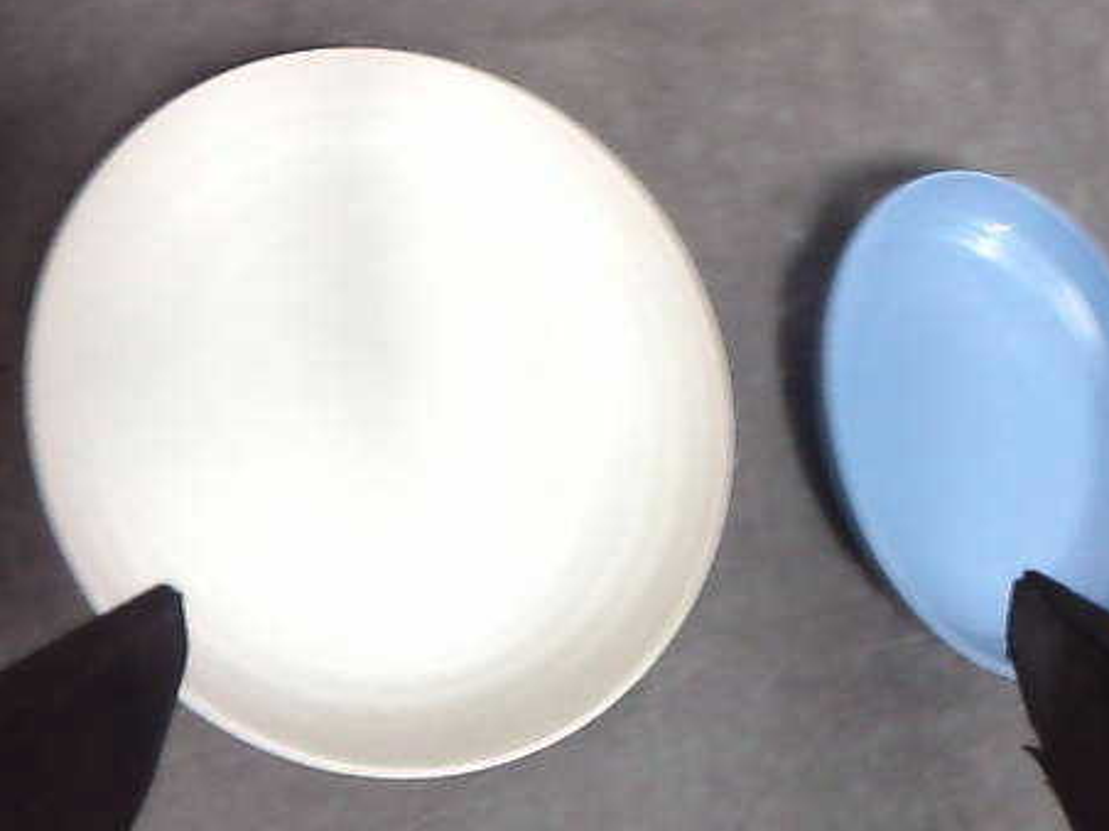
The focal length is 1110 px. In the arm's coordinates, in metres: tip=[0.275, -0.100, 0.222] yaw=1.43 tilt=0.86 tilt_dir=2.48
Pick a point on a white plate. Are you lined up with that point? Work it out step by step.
White plate: pixel (379, 383)
Where the gripper would land, going straight down: (236, 697)
Offset right in the picture: about 0.036 m
Offset up in the picture: about 0.090 m
Picture right, in the arm's axes = (cos(yaw), sin(yaw)) = (cos(1.43), sin(1.43)) = (0.140, 0.990)
Picture up, in the arm's axes = (-sin(yaw), cos(yaw)) = (-0.990, 0.140)
Move = offset right * picture right + offset up * picture up = 0.036 * (0.140, 0.990) + 0.090 * (-0.990, 0.140) = (-0.084, 0.048) m
Target = tip + move = (0.275, -0.100) + (-0.084, 0.048) = (0.191, -0.052) m
Distance to move = sqrt((-0.084)^2 + 0.048^2) = 0.097 m
Lined up (within 0.02 m)? 0.097 >= 0.02, so no
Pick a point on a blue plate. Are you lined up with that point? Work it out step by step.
Blue plate: pixel (1002, 415)
Where the gripper would land, going straight down: (236, 697)
Offset right in the picture: about 0.298 m
Offset up in the picture: about 0.116 m
Picture right, in the arm's axes = (cos(yaw), sin(yaw)) = (cos(1.43), sin(1.43)) = (0.140, 0.990)
Picture up, in the arm's axes = (-sin(yaw), cos(yaw)) = (-0.990, 0.140)
Move = offset right * picture right + offset up * picture up = 0.298 * (0.140, 0.990) + 0.116 * (-0.990, 0.140) = (-0.073, 0.311) m
Target = tip + move = (0.275, -0.100) + (-0.073, 0.311) = (0.202, 0.211) m
Distance to move = sqrt((-0.073)^2 + 0.311^2) = 0.319 m
Lined up (within 0.02 m)? 0.319 >= 0.02, so no
